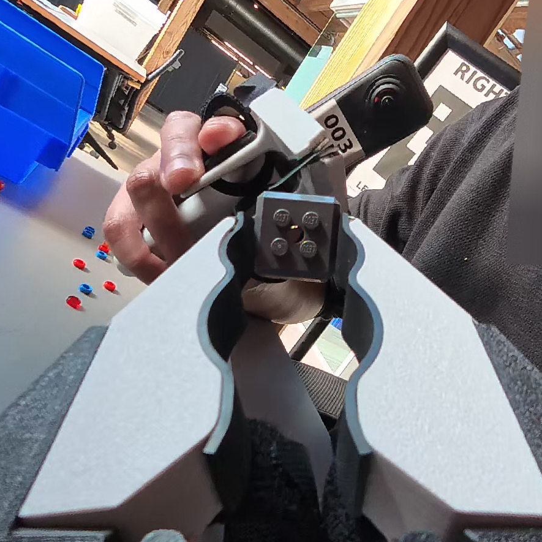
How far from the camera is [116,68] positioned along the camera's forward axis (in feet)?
9.272

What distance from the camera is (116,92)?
322.5 centimetres

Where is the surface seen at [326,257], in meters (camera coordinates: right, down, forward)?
(0.016, -0.004, 0.136)

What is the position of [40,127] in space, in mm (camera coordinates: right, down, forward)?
(-173, -108, 385)

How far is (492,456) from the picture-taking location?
0.069 metres

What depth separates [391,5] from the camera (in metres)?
0.814

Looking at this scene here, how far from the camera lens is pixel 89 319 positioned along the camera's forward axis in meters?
0.292

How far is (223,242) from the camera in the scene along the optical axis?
0.398 feet

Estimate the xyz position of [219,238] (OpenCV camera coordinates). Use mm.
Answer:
(-12, -8, 122)

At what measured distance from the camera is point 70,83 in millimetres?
373

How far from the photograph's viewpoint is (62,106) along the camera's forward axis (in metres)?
0.380

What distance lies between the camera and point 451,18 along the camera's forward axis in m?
0.808
